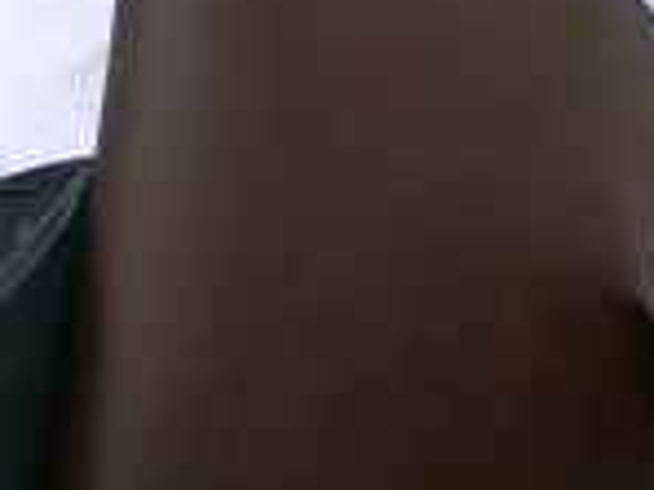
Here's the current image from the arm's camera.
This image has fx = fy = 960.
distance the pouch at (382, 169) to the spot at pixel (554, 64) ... 0.026 m
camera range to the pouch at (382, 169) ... 0.089 m
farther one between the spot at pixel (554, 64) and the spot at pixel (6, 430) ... The spot at pixel (554, 64)
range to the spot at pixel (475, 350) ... 0.083 m
